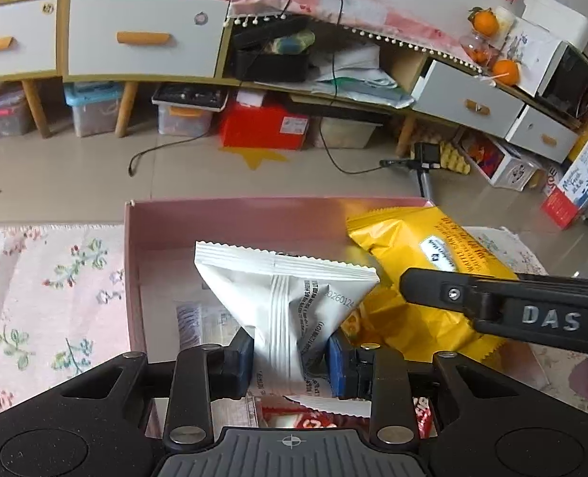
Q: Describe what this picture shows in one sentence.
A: A black robotic gripper holds a white packet over an open pink box containing other packages, with drawers and assorted items in the background.
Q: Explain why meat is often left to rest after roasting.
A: Resting lets the juices settle back through the meat so it stays moist when sliced.
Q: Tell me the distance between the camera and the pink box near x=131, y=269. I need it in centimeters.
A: 17.8
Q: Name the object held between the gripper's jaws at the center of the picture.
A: A white packet
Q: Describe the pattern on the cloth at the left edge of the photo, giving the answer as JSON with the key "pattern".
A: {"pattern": "floral"}
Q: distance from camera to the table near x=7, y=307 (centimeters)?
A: 17.2
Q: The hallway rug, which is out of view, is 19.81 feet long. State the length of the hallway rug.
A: The hallway rug is 19.81 feet long.
